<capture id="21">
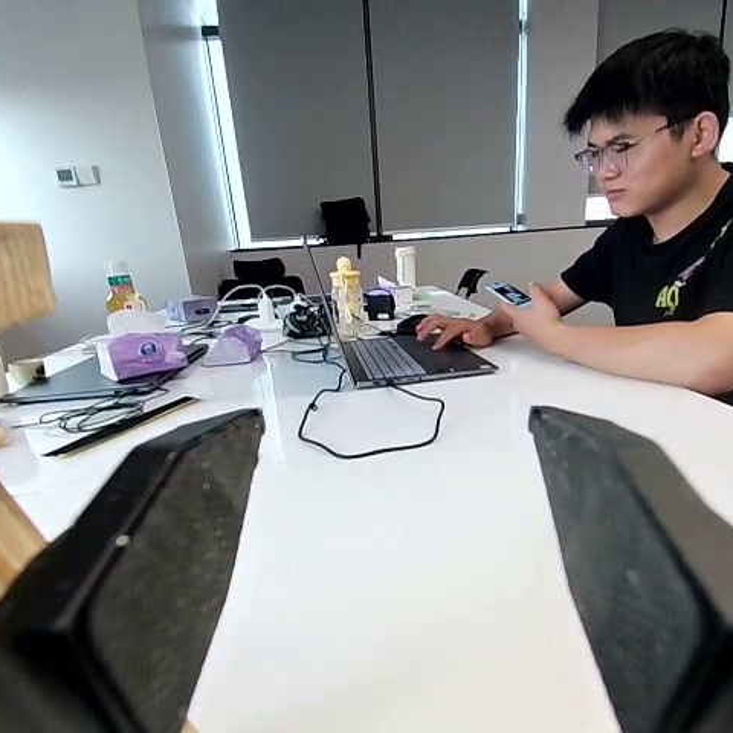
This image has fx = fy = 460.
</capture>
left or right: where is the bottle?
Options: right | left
left
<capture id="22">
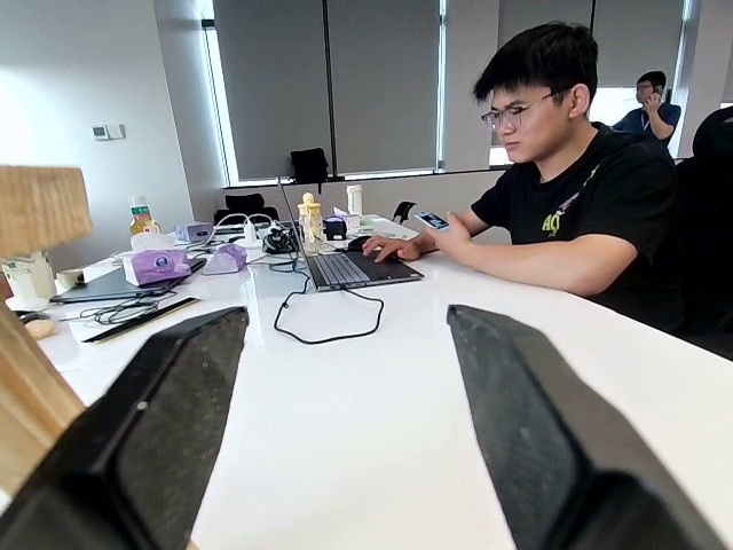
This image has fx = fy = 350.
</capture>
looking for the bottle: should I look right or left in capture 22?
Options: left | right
left
